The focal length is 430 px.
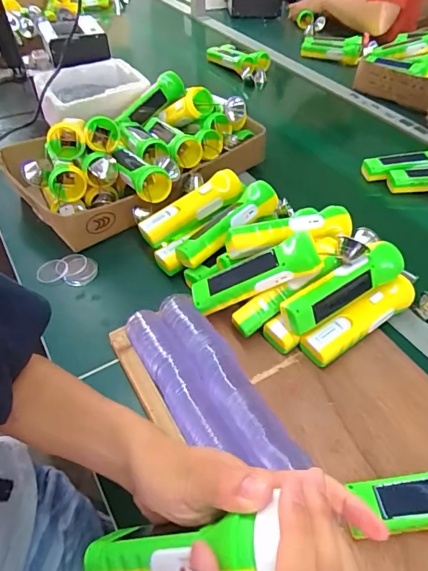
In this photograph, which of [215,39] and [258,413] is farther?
[215,39]

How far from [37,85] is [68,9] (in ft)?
1.267

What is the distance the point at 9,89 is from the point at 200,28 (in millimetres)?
693

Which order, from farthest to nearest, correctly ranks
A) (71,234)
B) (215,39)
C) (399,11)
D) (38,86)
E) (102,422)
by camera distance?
(215,39), (399,11), (38,86), (71,234), (102,422)

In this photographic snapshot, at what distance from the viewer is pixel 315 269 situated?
19.44 inches

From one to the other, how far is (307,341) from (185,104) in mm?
495

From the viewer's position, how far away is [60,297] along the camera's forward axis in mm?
594

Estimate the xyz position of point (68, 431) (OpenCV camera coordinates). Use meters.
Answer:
(-0.121, 0.121, 0.359)

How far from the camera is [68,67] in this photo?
895 mm

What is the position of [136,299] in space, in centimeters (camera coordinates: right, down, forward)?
(-10.8, 2.0, 59.2)

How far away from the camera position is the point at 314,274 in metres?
0.508

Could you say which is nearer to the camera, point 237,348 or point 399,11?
point 237,348

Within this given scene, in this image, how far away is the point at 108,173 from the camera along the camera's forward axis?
62.7 cm

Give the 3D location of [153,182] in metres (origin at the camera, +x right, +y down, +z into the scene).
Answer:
(-0.091, -0.154, 0.636)

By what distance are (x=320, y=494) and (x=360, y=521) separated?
46 millimetres

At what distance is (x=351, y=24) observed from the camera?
133.9 cm

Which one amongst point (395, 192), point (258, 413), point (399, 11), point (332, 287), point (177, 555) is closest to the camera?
point (177, 555)

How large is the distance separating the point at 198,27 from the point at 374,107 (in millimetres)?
741

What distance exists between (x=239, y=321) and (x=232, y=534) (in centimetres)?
30.3

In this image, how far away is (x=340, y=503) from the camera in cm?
25.8

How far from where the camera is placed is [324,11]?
52.49 inches

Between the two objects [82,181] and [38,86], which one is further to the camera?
[38,86]

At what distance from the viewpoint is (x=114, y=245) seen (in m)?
0.649
